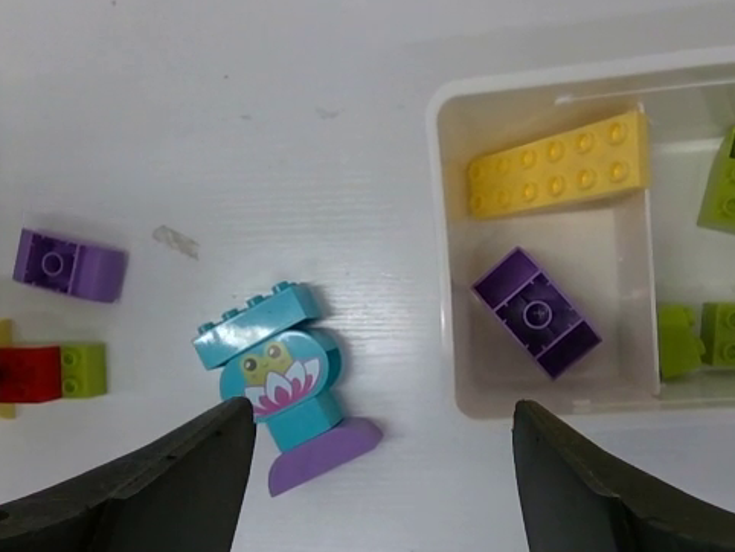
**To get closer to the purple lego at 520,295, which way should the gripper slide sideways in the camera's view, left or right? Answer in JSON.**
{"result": "right"}

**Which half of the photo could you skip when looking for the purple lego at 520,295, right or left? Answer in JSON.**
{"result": "left"}

